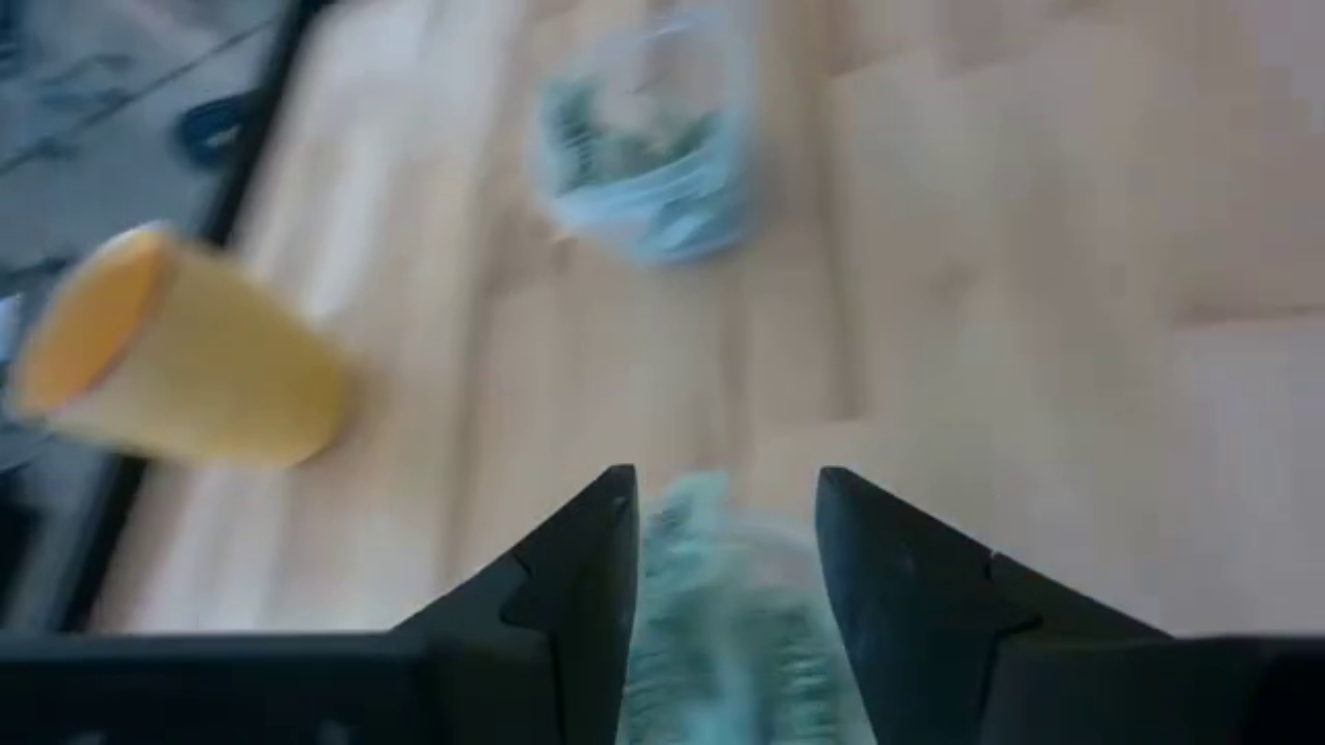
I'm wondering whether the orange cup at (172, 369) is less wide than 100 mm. yes
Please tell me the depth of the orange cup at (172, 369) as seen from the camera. 251 mm
